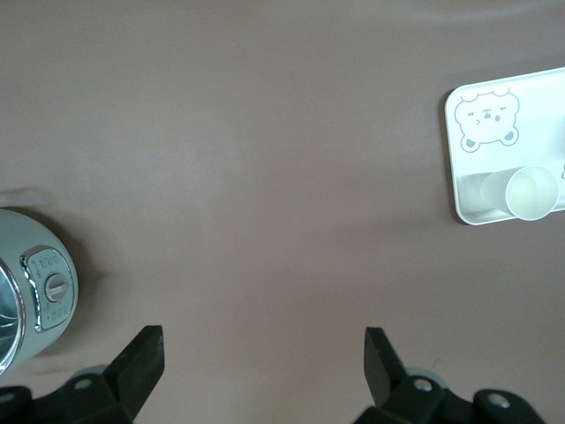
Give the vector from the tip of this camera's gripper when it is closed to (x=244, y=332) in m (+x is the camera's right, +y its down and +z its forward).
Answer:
(-0.061, 0.139, 0.424)

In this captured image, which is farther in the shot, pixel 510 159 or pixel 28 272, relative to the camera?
pixel 510 159

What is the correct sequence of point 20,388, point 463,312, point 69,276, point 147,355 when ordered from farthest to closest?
point 463,312, point 69,276, point 147,355, point 20,388

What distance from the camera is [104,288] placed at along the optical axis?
57.9 centimetres

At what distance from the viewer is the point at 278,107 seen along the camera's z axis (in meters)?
0.539

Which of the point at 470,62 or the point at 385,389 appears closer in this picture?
the point at 385,389

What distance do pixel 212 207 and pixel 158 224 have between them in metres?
0.095

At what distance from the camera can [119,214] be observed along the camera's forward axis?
0.562 metres

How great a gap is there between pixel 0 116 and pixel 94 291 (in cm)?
31.8

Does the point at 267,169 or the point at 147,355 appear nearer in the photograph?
the point at 147,355

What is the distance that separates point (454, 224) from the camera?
22.15 inches

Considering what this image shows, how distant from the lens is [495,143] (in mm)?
543

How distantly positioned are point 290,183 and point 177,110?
211mm

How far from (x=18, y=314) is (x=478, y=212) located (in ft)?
2.260

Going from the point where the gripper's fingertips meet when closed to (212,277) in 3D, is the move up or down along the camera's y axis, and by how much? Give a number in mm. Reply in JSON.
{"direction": "down", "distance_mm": 42}

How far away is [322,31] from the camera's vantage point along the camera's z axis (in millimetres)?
524

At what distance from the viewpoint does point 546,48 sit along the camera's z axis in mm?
526

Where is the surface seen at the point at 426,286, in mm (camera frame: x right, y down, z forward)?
(239, 120, 577)

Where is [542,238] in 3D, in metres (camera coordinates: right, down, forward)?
(0.429, 0.037, 0.566)

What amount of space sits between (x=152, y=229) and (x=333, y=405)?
440 millimetres

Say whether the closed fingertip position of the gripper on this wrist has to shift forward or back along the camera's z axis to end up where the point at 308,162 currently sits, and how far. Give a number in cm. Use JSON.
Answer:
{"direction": "forward", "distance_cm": 38.6}

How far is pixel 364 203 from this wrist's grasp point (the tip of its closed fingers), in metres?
0.426

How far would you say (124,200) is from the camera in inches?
22.01

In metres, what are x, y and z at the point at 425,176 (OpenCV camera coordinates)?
(0.226, -0.064, 0.552)

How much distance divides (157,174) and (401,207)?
1.313 feet

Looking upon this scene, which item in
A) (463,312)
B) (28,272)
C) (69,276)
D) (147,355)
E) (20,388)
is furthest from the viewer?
(463,312)

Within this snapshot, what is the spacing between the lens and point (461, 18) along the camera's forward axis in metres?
0.521
